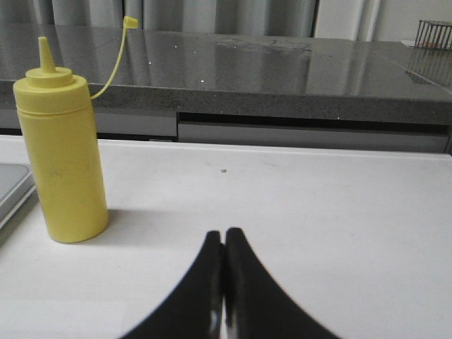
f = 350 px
Prompt: Right or left: which way to slide the gripper toward the seasoning at (62, 152)?
Response: left

Prompt: How deep is the seasoning at (62, 152) relative to the fingertips, in the gripper's pointing direction? (Unit: inches) Digits only.
Response: 7.6

